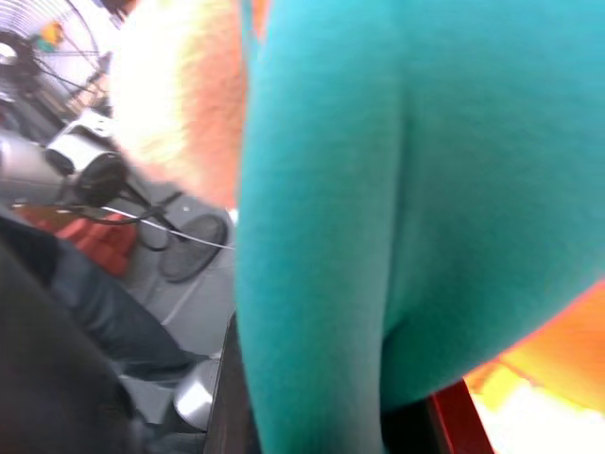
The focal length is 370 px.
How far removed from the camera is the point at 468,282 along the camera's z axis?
0.057 meters

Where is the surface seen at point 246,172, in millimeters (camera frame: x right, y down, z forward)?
(-7, -8, 54)

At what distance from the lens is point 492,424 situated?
23.2cm

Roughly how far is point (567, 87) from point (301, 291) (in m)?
0.049

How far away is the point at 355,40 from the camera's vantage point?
5.2 cm

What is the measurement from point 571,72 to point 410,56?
0.024m

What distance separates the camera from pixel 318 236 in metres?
0.052

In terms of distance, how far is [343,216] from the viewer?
0.052m

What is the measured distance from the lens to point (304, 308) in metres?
0.052

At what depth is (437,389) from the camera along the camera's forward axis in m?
0.061

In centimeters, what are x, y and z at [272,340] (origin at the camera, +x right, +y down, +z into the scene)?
(-0.4, 1.6, 5.4)

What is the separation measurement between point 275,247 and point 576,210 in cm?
4.5

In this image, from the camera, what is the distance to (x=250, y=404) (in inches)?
2.26

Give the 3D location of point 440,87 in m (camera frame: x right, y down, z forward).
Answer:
(0.021, -0.020, 0.055)

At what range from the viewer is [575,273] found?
57 millimetres

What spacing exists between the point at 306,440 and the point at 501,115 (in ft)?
0.183

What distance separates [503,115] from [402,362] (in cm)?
4.1

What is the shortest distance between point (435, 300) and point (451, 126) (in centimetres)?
2.7
